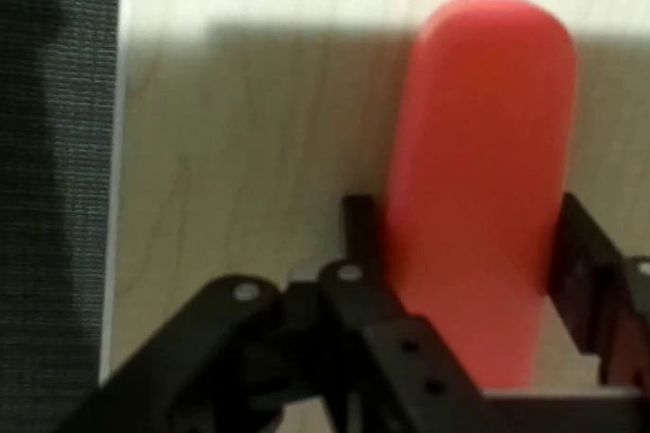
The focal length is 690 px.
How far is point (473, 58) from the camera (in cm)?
14.5
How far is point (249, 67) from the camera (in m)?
0.156
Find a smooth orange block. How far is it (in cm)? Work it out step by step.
Location: (490, 84)
Edge pixels: (390, 174), (560, 203)
Span in the image = √((560 - 390)² + (203 - 174)²) = 172 px
Actual span ≈ 3.9 cm
Depth = focal length × actual span / span in the image = 690 × 3.9 / 172 = 15.6 cm
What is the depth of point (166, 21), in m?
0.149
